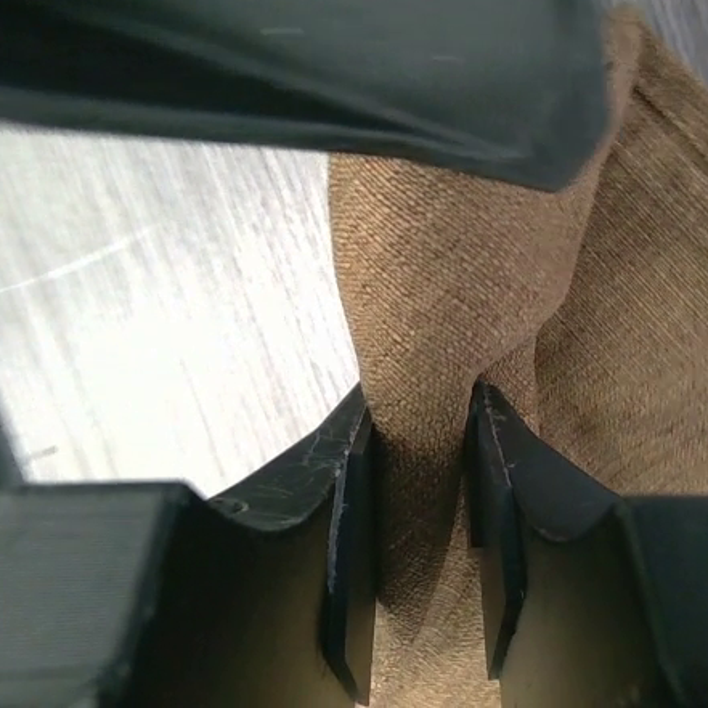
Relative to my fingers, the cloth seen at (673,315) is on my right.
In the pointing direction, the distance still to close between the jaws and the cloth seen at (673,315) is 11 millimetres.
